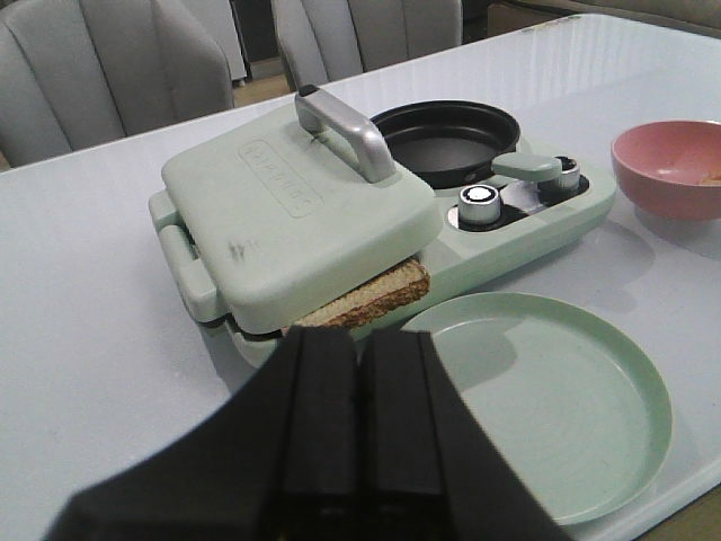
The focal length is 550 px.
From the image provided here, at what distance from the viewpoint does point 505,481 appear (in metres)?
0.07

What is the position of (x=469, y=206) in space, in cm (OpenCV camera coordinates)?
(8.6, -3.1, 44.0)

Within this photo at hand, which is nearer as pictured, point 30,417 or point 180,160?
point 30,417

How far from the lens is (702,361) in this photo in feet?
1.28

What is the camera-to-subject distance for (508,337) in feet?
1.37

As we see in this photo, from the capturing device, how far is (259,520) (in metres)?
0.06

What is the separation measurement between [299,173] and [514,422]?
0.24m

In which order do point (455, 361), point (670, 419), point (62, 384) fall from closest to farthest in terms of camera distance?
point (670, 419) → point (455, 361) → point (62, 384)

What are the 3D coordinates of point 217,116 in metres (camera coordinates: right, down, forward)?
(-0.229, -0.205, 0.883)

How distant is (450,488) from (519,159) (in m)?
0.41

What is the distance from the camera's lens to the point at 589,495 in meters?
0.31

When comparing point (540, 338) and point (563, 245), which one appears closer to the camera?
point (540, 338)

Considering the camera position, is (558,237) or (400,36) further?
(400,36)

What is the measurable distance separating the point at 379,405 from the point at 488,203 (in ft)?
1.21

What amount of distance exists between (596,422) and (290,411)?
1.053 ft

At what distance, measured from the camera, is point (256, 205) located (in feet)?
1.40

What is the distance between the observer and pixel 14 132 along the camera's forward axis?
109.7cm

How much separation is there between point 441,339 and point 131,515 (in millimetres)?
374

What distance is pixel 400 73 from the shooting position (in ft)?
3.11

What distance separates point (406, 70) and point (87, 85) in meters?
0.72

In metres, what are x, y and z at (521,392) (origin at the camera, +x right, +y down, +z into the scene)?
(0.108, 0.100, 0.376)

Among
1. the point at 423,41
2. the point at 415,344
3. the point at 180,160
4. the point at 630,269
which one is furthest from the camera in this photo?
the point at 423,41

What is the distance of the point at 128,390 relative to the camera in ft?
1.40
